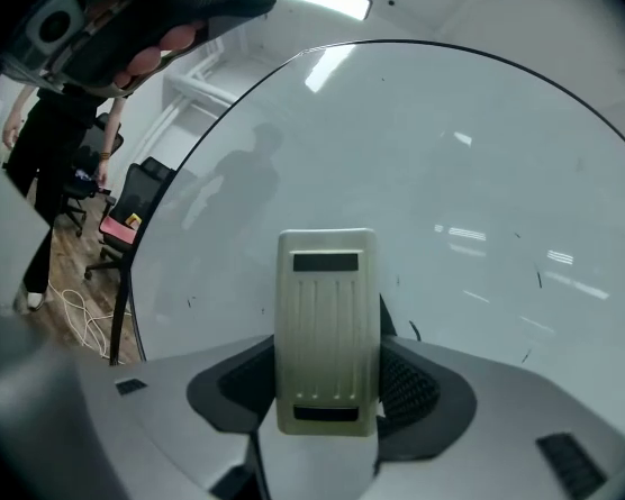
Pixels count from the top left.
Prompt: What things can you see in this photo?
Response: gripper fingers, pale ribbed block, glossy white board, chairs, person, cable, wooden floor

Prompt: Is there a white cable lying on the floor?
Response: Yes, a white cable is on the floor at the left.

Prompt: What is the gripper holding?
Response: a pale ribbed block, likely a whiteboard eraser

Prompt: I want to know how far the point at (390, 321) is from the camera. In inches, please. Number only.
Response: 3.9

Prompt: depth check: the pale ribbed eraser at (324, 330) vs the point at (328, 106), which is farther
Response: point at (328, 106)

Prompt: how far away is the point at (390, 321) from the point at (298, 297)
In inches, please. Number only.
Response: 2.5

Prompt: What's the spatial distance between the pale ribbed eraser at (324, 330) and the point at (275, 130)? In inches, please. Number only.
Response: 10.7

